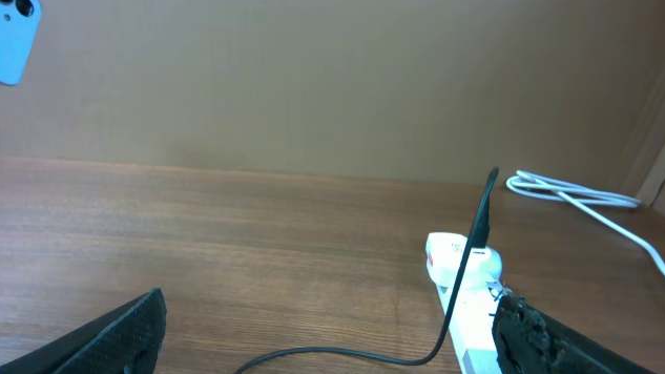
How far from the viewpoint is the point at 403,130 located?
0.605 meters

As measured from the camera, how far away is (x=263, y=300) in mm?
347

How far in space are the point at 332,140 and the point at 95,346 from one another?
56.4 centimetres

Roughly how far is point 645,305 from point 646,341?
0.214 ft

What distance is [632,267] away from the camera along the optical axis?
1.428 feet

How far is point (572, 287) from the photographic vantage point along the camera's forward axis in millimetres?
395

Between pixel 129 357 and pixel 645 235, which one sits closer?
pixel 129 357

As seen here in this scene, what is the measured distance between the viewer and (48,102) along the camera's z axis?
60.3 cm

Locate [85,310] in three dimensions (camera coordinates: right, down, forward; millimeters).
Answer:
(-236, 118, 322)

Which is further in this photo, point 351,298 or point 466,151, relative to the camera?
point 466,151

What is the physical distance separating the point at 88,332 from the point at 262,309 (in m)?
0.285

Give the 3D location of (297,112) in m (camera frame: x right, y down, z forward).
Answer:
(-0.061, -0.130, 0.597)

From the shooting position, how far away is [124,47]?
1.831 ft

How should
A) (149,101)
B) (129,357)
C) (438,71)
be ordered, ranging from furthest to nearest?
(149,101), (438,71), (129,357)

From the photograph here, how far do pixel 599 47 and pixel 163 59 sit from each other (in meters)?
0.706

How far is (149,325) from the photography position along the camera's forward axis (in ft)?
0.284

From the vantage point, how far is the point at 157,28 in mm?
544

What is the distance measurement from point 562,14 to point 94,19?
736 mm

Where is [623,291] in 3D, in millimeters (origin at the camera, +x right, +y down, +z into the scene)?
(337, 121, 393)

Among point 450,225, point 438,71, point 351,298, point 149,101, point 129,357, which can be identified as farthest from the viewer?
point 149,101

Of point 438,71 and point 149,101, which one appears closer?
point 438,71

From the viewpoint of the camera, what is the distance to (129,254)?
402mm

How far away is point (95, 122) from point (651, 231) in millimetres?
950
